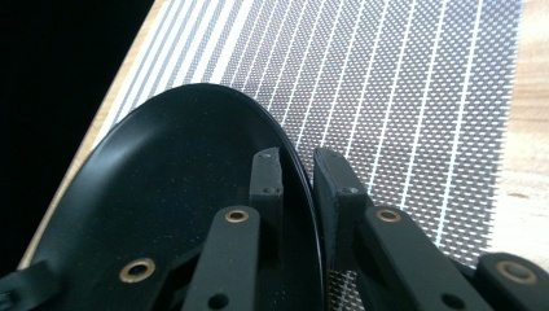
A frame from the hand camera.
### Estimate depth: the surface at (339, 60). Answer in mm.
139 mm.

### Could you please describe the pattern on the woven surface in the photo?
It has pale stripes running across a grey and white woven texture.

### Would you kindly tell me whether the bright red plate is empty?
The plate is black, not red, and looks empty.

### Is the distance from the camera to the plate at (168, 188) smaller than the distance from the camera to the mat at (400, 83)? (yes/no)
No.

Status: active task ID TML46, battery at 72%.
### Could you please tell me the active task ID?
The active task ID is TML46.

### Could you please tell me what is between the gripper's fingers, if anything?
The rim of a dark plate

